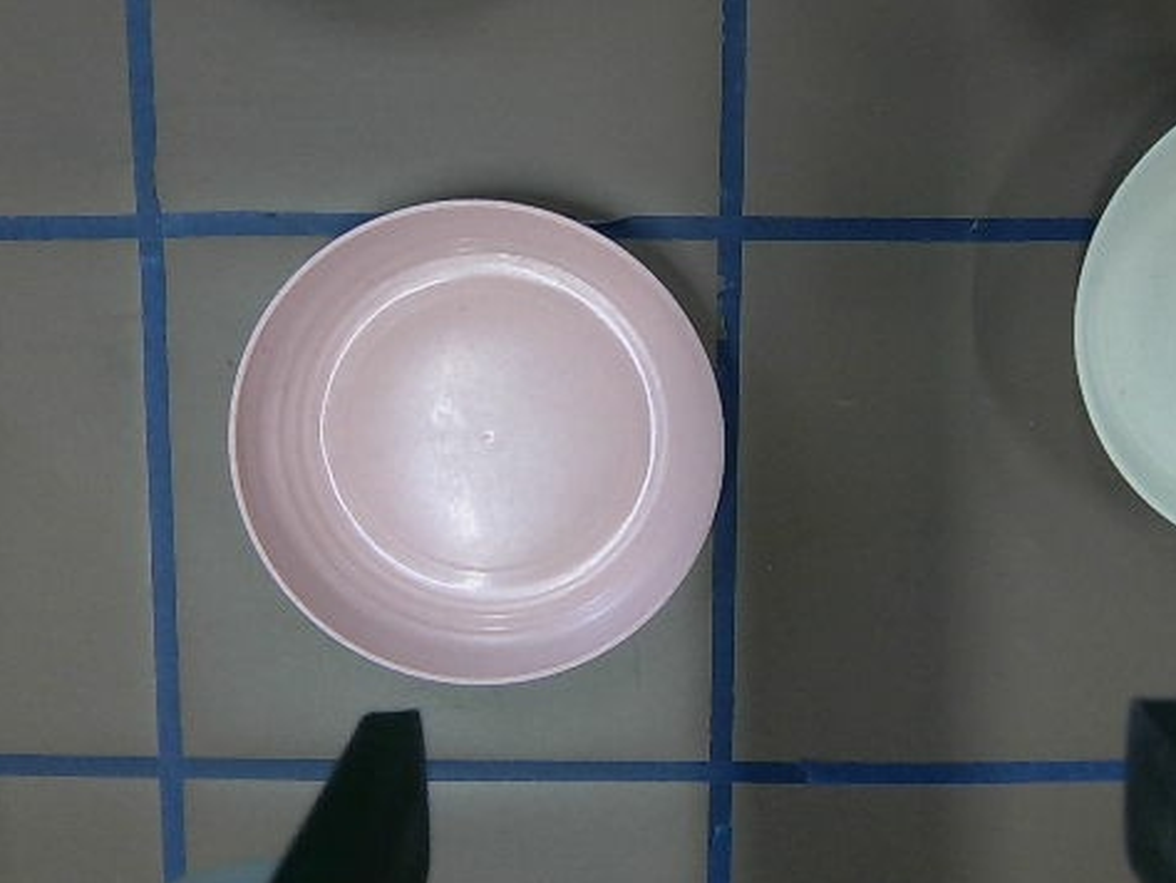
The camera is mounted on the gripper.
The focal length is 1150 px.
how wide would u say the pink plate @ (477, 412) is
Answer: 20.3 cm
